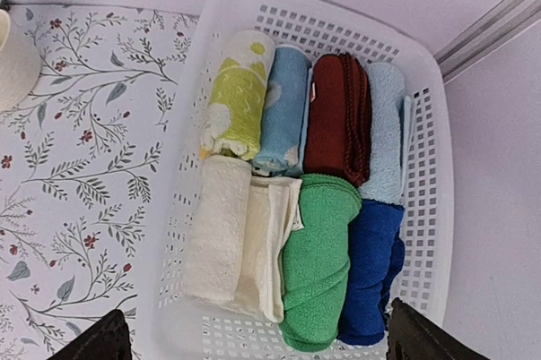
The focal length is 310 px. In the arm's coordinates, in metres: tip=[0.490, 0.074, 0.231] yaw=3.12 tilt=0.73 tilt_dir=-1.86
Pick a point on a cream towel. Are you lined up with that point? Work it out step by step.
Cream towel: pixel (213, 256)
Where the gripper would land if lowered straight down: (216, 283)
Error right in the picture ≈ -0.001 m
Error up in the picture ≈ 0.022 m
Picture right, in the arm's axes = (cos(yaw), sin(yaw)) = (cos(3.12), sin(3.12)) = (-1.000, 0.022)
Picture up, in the arm's axes = (-sin(yaw), cos(yaw)) = (-0.022, -1.000)
Move = error right * picture right + error up * picture up = -0.001 * (-1.000, 0.022) + 0.022 * (-0.022, -1.000) = (0.001, -0.022) m
Target = tip + move = (0.490, 0.074) + (0.001, -0.022) = (0.491, 0.052) m
Length of the move = sqrt(0.001^2 + (-0.022)^2) = 0.022 m
Lined up (within 0.02 m)? 0.022 >= 0.02, so no
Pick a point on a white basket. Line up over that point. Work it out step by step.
White basket: pixel (203, 344)
Where the gripper would land if lowered straight down: (216, 283)
Error right in the picture ≈ -0.013 m
Error up in the picture ≈ -0.050 m
Picture right, in the arm's axes = (cos(yaw), sin(yaw)) = (cos(3.12), sin(3.12)) = (-1.000, 0.022)
Picture up, in the arm's axes = (-sin(yaw), cos(yaw)) = (-0.022, -1.000)
Move = error right * picture right + error up * picture up = -0.013 * (-1.000, 0.022) + (-0.050) * (-0.022, -1.000) = (0.014, 0.050) m
Target = tip + move = (0.490, 0.074) + (0.014, 0.050) = (0.504, 0.124) m
Length of the move = sqrt(0.014^2 + 0.050^2) = 0.052 m
Lined up before the move (within 0.02 m)? 0.052 >= 0.02, so no
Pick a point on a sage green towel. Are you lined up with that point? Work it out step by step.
Sage green towel: pixel (314, 258)
Where the gripper would land if lowered straight down: (216, 283)
Error right in the picture ≈ 0.080 m
Error up in the picture ≈ 0.019 m
Picture right, in the arm's axes = (cos(yaw), sin(yaw)) = (cos(3.12), sin(3.12)) = (-1.000, 0.022)
Picture up, in the arm's axes = (-sin(yaw), cos(yaw)) = (-0.022, -1.000)
Move = error right * picture right + error up * picture up = 0.080 * (-1.000, 0.022) + 0.019 * (-0.022, -1.000) = (-0.080, -0.017) m
Target = tip + move = (0.490, 0.074) + (-0.080, -0.017) = (0.410, 0.057) m
Length of the move = sqrt((-0.080)^2 + (-0.017)^2) = 0.082 m
Lined up (within 0.02 m)? 0.082 >= 0.02, so no
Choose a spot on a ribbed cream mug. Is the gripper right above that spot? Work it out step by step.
Ribbed cream mug: pixel (4, 59)
Where the gripper would land if lowered straight down: (216, 283)
Error right in the picture ≈ -0.229 m
Error up in the picture ≈ 0.200 m
Picture right, in the arm's axes = (cos(yaw), sin(yaw)) = (cos(3.12), sin(3.12)) = (-1.000, 0.022)
Picture up, in the arm's axes = (-sin(yaw), cos(yaw)) = (-0.022, -1.000)
Move = error right * picture right + error up * picture up = -0.229 * (-1.000, 0.022) + 0.200 * (-0.022, -1.000) = (0.225, -0.205) m
Target = tip + move = (0.490, 0.074) + (0.225, -0.205) = (0.715, -0.131) m
Length of the move = sqrt(0.225^2 + (-0.205)^2) = 0.304 m
Lined up (within 0.02 m)? 0.304 >= 0.02, so no
